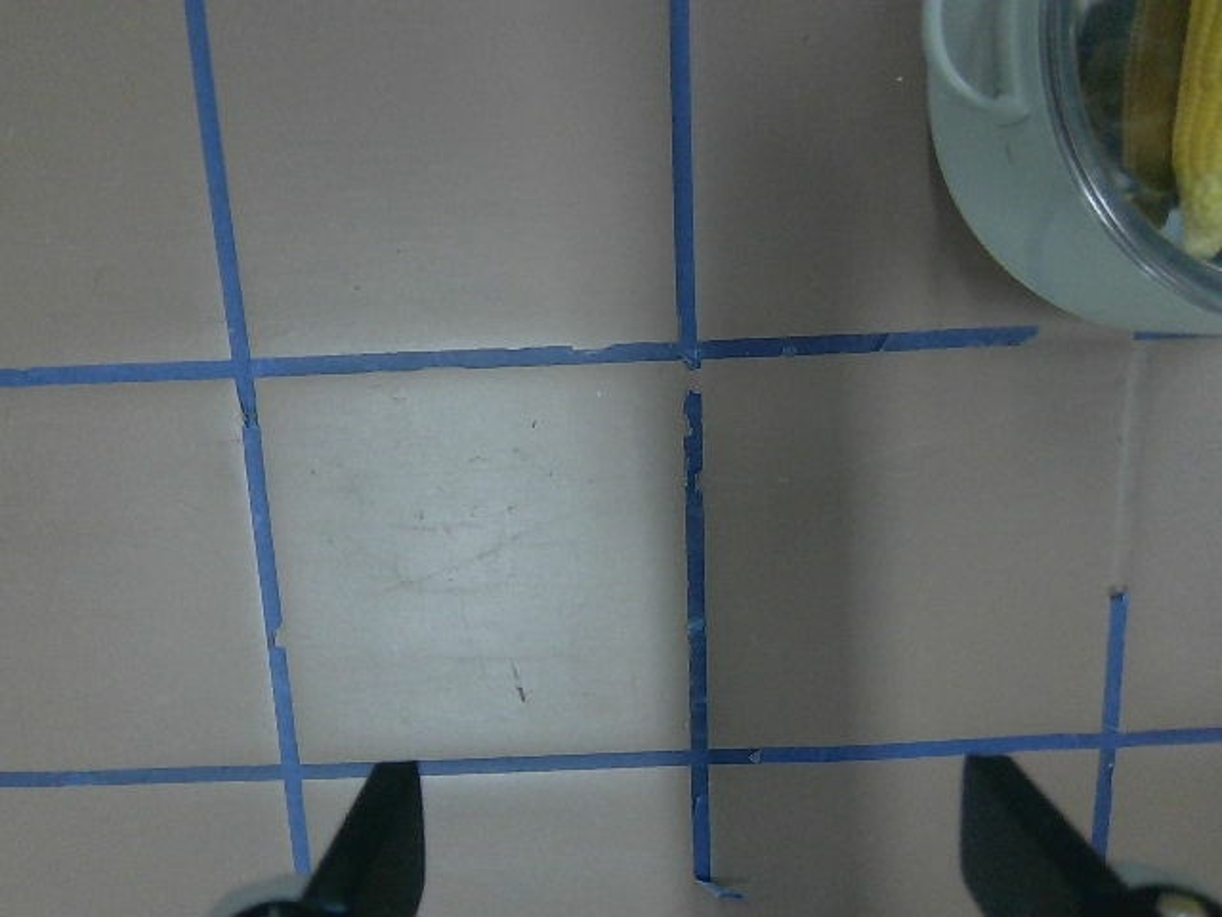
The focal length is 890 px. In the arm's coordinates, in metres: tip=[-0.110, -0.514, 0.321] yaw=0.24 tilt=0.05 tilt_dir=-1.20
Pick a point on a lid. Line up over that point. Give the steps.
Lid: at (1127, 62)
Going straight down, the gripper lands at: (639, 471)
Error right in the image ≈ 0.217 m
Error up in the image ≈ 0.191 m
Image right, in the arm's axes = (cos(yaw), sin(yaw)) = (cos(0.24), sin(0.24)) = (0.971, 0.238)
Image up, in the arm's axes = (-sin(yaw), cos(yaw)) = (-0.238, 0.971)
Move = error right × image right + error up × image up = 0.217 × (0.971, 0.238) + 0.191 × (-0.238, 0.971) = (0.165, 0.237) m
Target = tip + move = (-0.110, -0.514) + (0.165, 0.237) = (0.055, -0.277) m
Distance to move = √(0.165² + 0.237²) = 0.289 m
Already lined up (within 0.02 m)? 0.289 ≥ 0.02, so no
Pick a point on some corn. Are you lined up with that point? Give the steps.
Corn: at (1186, 151)
Going straight down, the gripper lands at: (639, 471)
Error right in the image ≈ 0.236 m
Error up in the image ≈ 0.150 m
Image right, in the arm's axes = (cos(yaw), sin(yaw)) = (cos(0.24), sin(0.24)) = (0.971, 0.238)
Image up, in the arm's axes = (-sin(yaw), cos(yaw)) = (-0.238, 0.971)
Move = error right × image right + error up × image up = 0.236 × (0.971, 0.238) + 0.150 × (-0.238, 0.971) = (0.193, 0.202) m
Target = tip + move = (-0.110, -0.514) + (0.193, 0.202) = (0.083, -0.312) m
Distance to move = √(0.193² + 0.202²) = 0.279 m
Lined up (within 0.02 m)? 0.279 ≥ 0.02, so no
